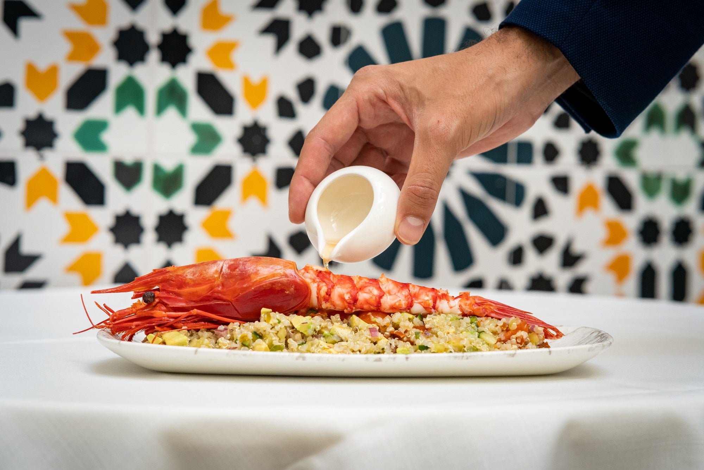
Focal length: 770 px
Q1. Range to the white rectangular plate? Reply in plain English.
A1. About 44.1 cm.

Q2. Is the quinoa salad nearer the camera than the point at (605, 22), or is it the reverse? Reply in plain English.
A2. The quinoa salad is nearer the lens.

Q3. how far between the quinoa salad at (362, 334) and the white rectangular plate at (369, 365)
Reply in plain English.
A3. Close to 5.5 cm.

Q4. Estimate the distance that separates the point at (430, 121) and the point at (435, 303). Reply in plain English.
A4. I'd say 13.4 cm.

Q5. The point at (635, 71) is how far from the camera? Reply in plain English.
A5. 62.5 cm from the camera.

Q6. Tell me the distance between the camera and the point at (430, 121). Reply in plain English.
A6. Roughly 56.6 cm from the viewpoint.

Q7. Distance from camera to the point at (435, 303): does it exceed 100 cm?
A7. No

